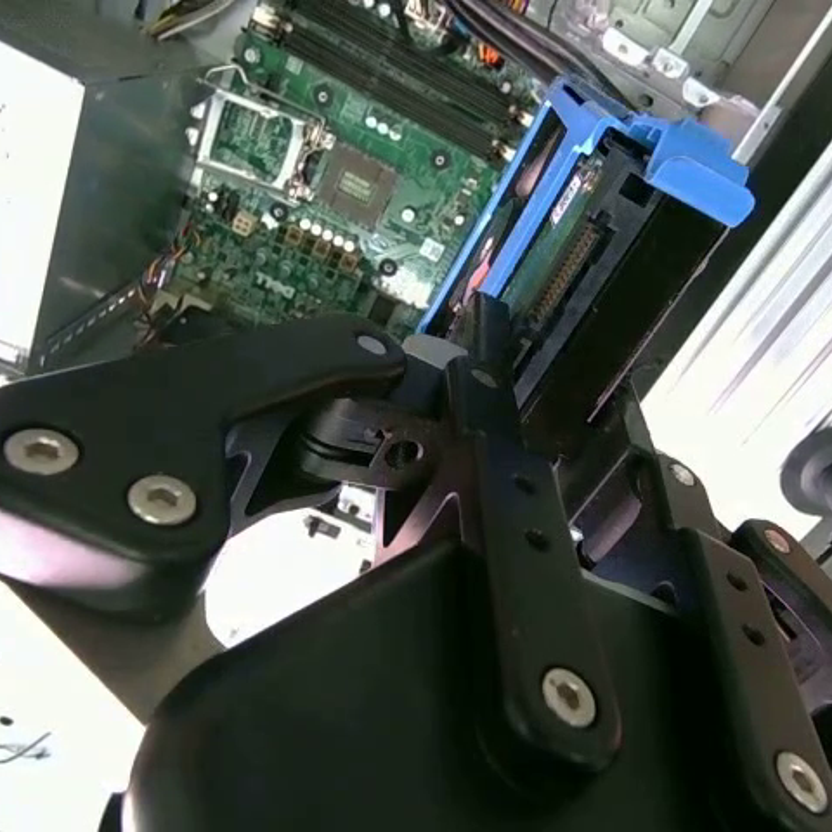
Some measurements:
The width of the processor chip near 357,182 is 4.2 centimeters.
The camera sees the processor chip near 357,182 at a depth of 41.2 centimeters.
